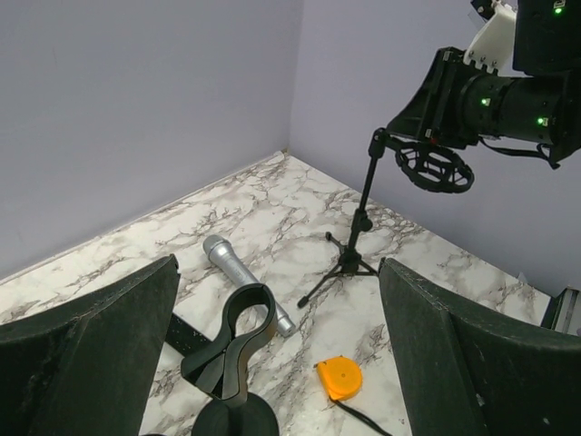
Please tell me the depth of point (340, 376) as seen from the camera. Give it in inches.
19.6 in
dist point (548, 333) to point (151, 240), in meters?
0.701 m
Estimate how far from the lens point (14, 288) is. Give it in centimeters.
57.5 cm
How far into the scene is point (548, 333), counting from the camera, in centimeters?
7.3 cm
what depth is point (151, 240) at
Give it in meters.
0.692 m
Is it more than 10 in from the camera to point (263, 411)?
yes
